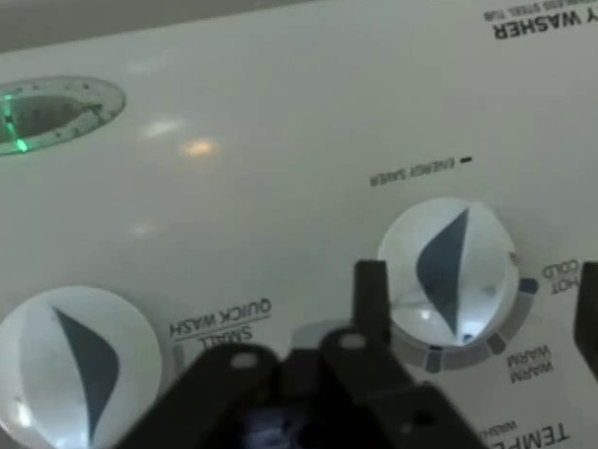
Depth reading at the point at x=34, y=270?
176 millimeters

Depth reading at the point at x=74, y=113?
184 millimeters

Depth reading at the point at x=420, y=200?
189 millimeters

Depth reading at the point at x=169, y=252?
180 millimeters

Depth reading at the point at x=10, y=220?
178 millimeters

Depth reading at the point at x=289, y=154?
187 millimeters

